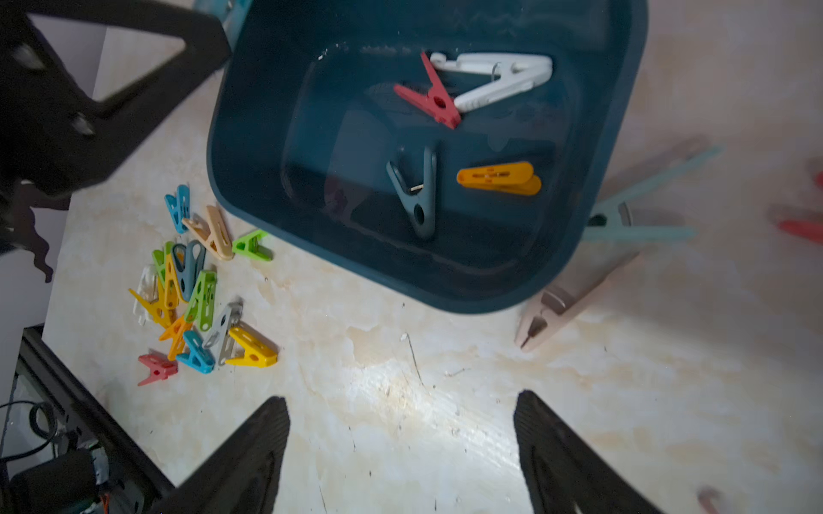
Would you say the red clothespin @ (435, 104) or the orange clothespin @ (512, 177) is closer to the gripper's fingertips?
the orange clothespin
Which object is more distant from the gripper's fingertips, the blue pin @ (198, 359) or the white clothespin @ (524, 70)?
the blue pin
